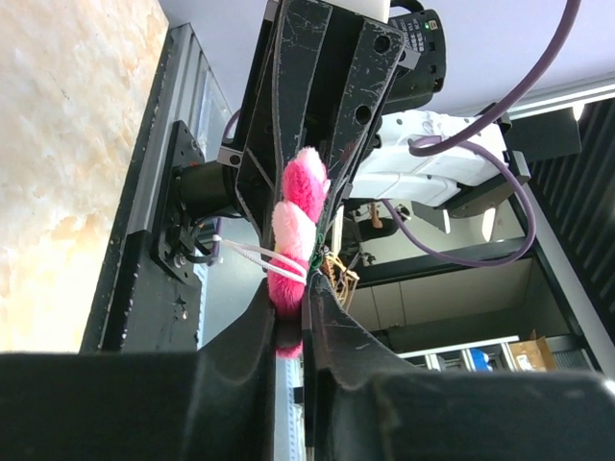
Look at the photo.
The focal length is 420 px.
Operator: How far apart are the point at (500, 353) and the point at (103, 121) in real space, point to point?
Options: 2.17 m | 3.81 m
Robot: 3.81 m
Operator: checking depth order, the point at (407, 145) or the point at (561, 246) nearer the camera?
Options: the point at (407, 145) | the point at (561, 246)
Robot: the point at (407, 145)
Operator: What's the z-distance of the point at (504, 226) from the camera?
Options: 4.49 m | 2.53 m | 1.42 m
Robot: 4.49 m
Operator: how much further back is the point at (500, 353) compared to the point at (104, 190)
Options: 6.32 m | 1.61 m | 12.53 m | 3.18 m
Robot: 3.18 m
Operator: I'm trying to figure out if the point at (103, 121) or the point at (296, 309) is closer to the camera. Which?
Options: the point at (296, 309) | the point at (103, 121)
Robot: the point at (296, 309)
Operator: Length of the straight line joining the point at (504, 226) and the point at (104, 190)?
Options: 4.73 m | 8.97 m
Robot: 4.73 m
